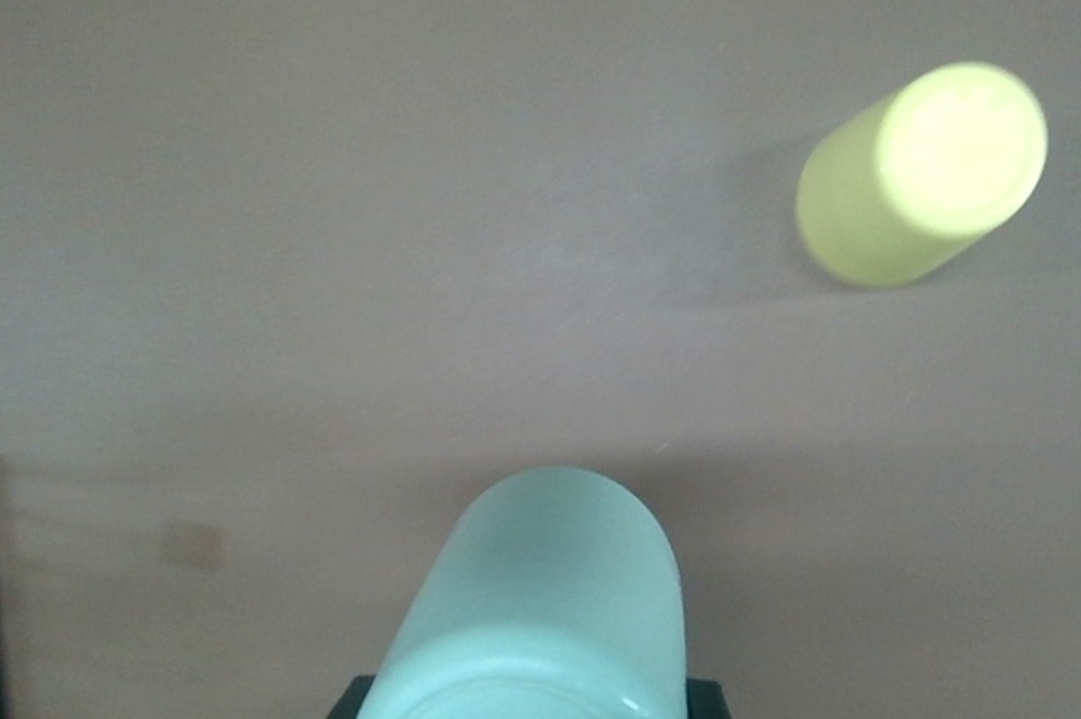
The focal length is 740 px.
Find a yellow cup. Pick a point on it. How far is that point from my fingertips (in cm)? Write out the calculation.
Where the fingertips would meet: at (541, 714), depth ≈ 16.4 cm
Yellow cup: at (936, 165), depth ≈ 24.8 cm
Ahead = object depth − fingertip depth = 24.8 − 16.4 = 8.4 cm
Right of the fingertips ≈ 12.9 cm
Down from the fingertips ≈ -15.6 cm
Straight-line distance = √(ahead² + right² + down²) = √(8.4² + 12.9² + (-15.6)²) = 21.9 cm
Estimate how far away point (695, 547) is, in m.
0.35
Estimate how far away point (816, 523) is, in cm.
34.4
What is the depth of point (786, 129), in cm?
32.5
